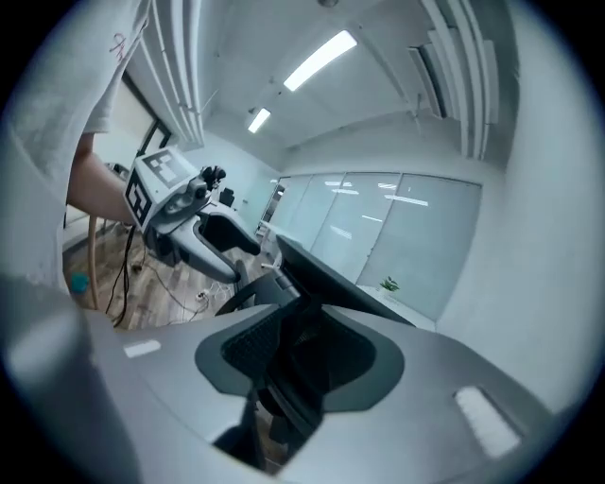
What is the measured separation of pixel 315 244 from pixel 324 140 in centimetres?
315.8

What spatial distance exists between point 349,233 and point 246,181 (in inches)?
161.88

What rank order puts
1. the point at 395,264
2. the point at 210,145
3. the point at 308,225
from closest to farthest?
the point at 395,264 < the point at 308,225 < the point at 210,145

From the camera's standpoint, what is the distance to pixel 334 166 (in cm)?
305.0

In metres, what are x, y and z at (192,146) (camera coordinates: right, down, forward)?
(-3.536, -2.903, 3.354)

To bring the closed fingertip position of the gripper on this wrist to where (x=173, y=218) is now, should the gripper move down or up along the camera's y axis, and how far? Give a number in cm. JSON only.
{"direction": "up", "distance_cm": 7.6}

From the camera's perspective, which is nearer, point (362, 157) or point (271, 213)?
point (362, 157)

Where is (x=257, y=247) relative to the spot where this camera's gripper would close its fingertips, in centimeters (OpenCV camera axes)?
(-6.1, -4.1, 9.4)

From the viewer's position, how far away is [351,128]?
9.316 feet

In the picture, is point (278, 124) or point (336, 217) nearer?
point (336, 217)

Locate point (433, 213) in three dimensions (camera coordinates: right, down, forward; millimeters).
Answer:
(1639, -324, 1429)

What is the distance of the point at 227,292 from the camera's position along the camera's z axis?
5.123 ft

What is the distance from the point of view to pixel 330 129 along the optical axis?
10.110 ft

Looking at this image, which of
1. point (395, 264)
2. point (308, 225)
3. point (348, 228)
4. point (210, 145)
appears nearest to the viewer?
point (395, 264)

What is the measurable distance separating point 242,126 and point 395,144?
4.663m

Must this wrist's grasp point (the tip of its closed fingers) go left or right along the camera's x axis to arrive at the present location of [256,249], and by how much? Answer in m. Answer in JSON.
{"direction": "left", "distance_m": 0.062}

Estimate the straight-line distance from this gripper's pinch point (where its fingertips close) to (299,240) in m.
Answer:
3.151

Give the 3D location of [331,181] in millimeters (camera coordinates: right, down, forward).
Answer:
(606, -1269, 3031)

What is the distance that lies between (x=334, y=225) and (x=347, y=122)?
93.85 inches

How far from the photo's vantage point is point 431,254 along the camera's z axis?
1.356m

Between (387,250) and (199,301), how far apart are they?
91.44 inches

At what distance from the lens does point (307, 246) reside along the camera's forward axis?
2.993 metres

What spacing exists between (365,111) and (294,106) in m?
1.682

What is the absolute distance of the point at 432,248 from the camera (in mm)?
1365

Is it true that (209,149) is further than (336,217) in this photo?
Yes

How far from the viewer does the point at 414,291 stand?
139.9 centimetres

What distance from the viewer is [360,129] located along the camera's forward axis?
273.2 cm
